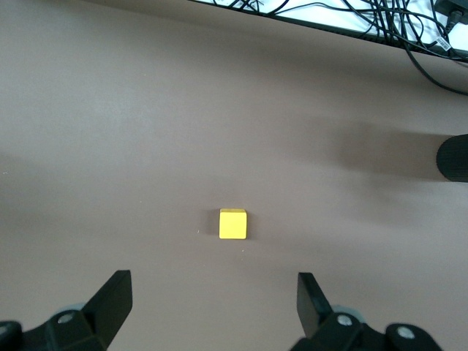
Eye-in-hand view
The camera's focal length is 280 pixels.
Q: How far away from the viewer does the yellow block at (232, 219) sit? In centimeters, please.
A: 52.6 centimeters.
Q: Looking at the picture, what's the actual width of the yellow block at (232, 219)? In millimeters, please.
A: 49 millimeters.
